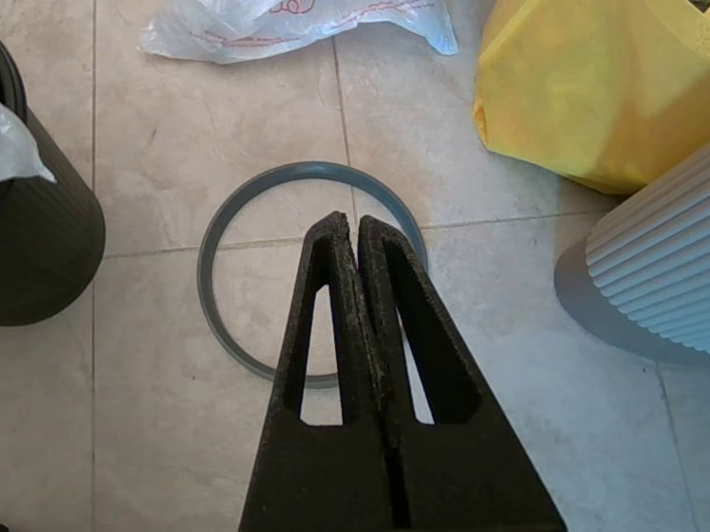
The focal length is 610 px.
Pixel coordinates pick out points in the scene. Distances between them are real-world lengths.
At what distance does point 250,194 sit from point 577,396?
41.7cm

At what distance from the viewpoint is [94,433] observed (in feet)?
2.047

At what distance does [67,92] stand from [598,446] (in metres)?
0.723

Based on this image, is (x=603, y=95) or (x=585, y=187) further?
(x=585, y=187)

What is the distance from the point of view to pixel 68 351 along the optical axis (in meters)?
0.644

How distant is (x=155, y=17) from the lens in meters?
0.708

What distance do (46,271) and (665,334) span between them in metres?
0.575

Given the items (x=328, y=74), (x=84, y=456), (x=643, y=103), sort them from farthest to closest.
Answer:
(x=328, y=74)
(x=84, y=456)
(x=643, y=103)

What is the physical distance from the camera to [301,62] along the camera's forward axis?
0.745 meters

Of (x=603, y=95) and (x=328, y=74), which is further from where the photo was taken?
(x=328, y=74)

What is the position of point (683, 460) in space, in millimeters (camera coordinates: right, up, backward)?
(334, -199, -650)

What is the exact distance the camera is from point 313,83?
2.423 ft

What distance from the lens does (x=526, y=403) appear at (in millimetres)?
656

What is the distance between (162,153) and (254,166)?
111 mm

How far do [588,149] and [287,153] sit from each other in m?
0.324

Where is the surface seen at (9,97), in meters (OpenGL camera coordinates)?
(-0.260, 0.127, -0.437)

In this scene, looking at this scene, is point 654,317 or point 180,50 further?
point 180,50

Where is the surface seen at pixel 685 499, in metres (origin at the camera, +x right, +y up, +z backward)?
(0.330, -0.234, -0.639)

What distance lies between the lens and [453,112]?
2.427ft

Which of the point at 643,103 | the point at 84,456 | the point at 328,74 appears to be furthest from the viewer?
the point at 328,74

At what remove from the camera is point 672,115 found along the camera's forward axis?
1.642ft

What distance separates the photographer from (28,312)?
0.604 meters
